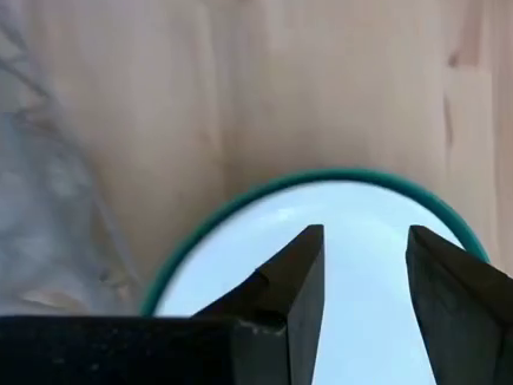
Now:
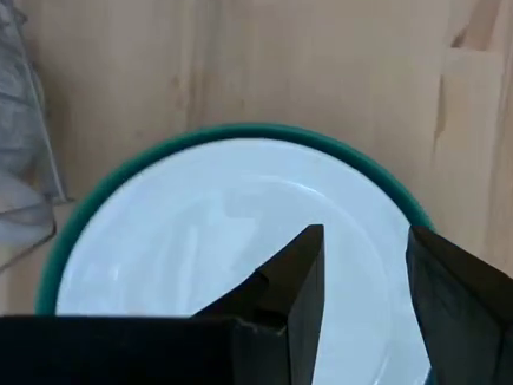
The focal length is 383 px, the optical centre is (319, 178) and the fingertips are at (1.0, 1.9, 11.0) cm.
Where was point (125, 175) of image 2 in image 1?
[191, 242]
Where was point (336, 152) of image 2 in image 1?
[377, 181]
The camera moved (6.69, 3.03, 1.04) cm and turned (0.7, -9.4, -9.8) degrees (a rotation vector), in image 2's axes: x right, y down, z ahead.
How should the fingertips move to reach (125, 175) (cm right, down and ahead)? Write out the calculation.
Same point in image 1: (191, 242)
Lens distortion: small
With the camera's turn undone = (191, 242) rotated by (-0.7, 9.4, 9.8) degrees = (248, 227)
Disparity in x = 248 - 125 = 123 px
Pixels from centre = 248 - 319 = -71 px
Depth = (focal length * move right - pixels from centre * move ahead) / disparity = (383 * 6.69 - (-71) * 1.04) / 123 = (2562.27 - (-73.84)) / 123 = 2636.11 / 123 = 21.4 cm
Right of the camera = (x - centre x) * depth / focal length = (125 - 319) * 21.4 / 383 = -10.8 cm
Down from the camera = (y - centre y) * depth / focal length = (175 - 178) * 21.4 / 383 = -0.2 cm
From the fingertips = (right, down, depth) - fingertips = (-10.8, -0.2, 21.4) - (1.0, 1.9, 11.0) = (-11.8, -2.1, 10.4) cm
Between the fingers? no
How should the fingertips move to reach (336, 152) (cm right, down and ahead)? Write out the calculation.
Same point in image 1: (377, 181)
Lens distortion: small
With the camera's turn undone = (377, 181) rotated by (-0.7, 9.4, 9.8) degrees = (441, 202)
Disparity in x = 441 - 336 = 105 px
Pixels from centre = 441 - 319 = 122 px
Depth = (focal length * move right - pixels from centre * move ahead) / disparity = (383 * 6.69 - 122 * 1.04) / 105 = (2562.27 - 126.88) / 105 = 2435.39 / 105 = 23.2 cm
Right of the camera = (x - centre x) * depth / focal length = (336 - 319) * 23.2 / 383 = 1.0 cm
Down from the camera = (y - centre y) * depth / focal length = (152 - 178) * 23.2 / 383 = -1.6 cm
From the fingertips = (right, down, depth) - fingertips = (1.0, -1.6, 23.2) - (1.0, 1.9, 11.0) = (0.0, -3.5, 12.2) cm
Between the fingers? no
